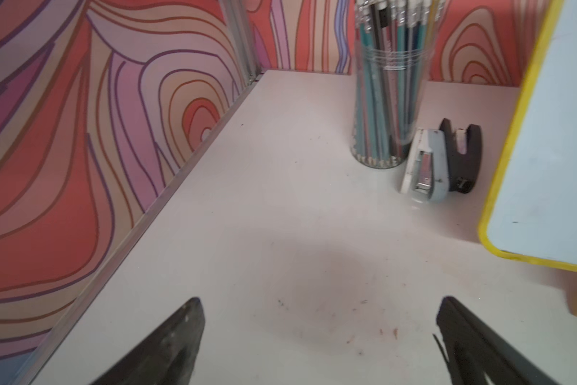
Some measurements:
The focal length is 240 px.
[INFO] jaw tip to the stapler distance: 9.6 in.
